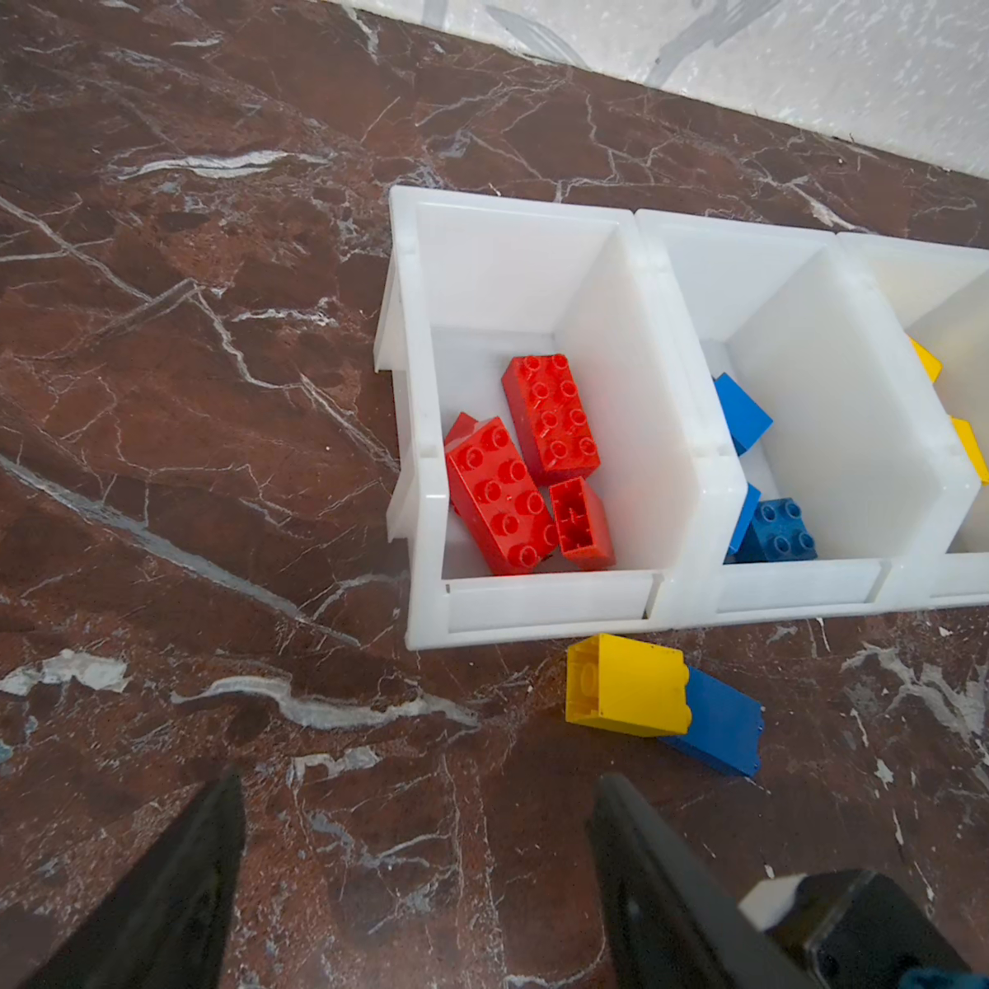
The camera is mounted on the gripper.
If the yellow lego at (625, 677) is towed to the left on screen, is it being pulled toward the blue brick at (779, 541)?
No.
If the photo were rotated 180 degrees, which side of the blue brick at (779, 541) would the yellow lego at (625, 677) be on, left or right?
Right.
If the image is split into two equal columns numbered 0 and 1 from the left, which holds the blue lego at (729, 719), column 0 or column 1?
Column 1.
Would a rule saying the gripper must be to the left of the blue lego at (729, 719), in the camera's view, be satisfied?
Yes.
